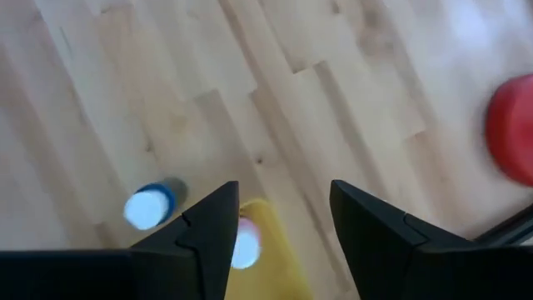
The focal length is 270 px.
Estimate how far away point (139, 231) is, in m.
0.285
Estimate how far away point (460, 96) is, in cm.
34.1
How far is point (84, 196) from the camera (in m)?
0.280
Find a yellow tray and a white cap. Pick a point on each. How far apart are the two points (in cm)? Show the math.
Yellow tray: at (271, 280), depth ≈ 30.1 cm
White cap: at (146, 204), depth ≈ 19.4 cm
Offset in the image plane ≈ 14.1 cm
Depth offset = 30.1 - 19.4 = 10.7 cm
Straight-line distance = √(offset in the image plane² + depth offset²) = √(14.1² + 10.7²) = 17.7 cm
